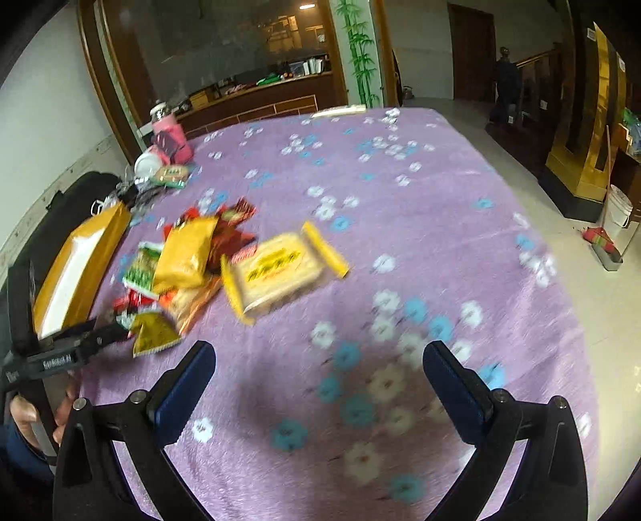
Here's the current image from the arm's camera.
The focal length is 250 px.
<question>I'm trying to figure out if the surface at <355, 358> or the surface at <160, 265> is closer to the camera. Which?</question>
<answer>the surface at <355, 358></answer>
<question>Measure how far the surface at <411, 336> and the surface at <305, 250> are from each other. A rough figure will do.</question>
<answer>12 cm</answer>
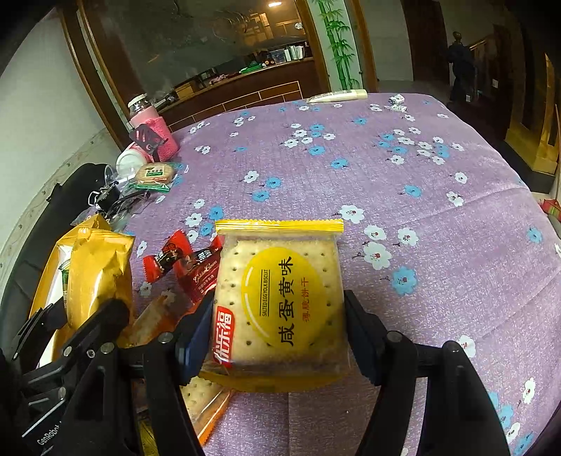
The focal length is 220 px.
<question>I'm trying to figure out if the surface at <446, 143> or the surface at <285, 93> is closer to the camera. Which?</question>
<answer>the surface at <446, 143></answer>
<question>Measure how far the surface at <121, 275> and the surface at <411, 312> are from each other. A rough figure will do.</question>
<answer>19 cm</answer>
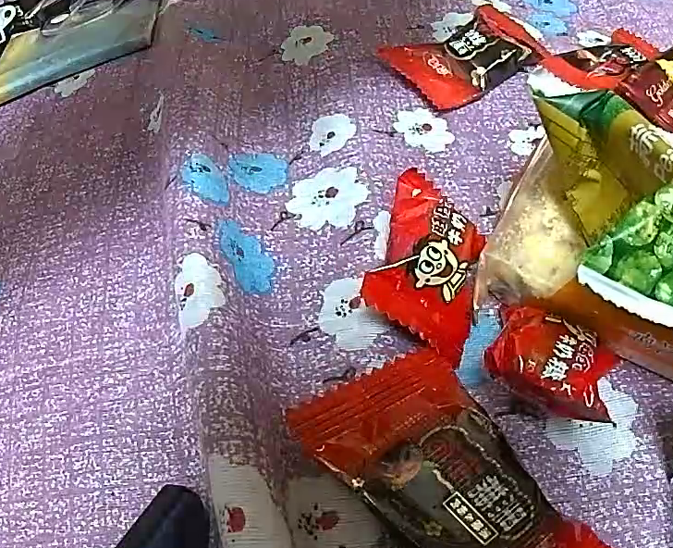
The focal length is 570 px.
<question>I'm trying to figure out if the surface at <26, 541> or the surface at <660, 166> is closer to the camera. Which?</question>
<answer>the surface at <660, 166></answer>
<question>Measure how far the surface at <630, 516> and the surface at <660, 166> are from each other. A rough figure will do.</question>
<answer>7 cm</answer>
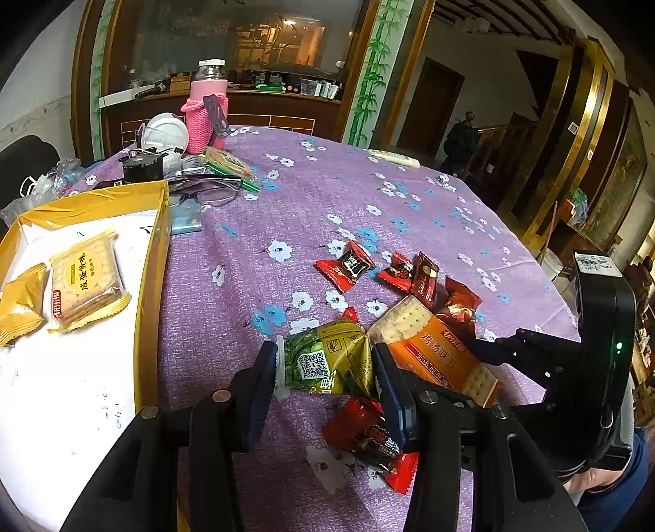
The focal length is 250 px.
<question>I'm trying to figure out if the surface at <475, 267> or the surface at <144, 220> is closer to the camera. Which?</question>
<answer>the surface at <144, 220></answer>
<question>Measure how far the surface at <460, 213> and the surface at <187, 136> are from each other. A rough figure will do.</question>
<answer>53 cm</answer>
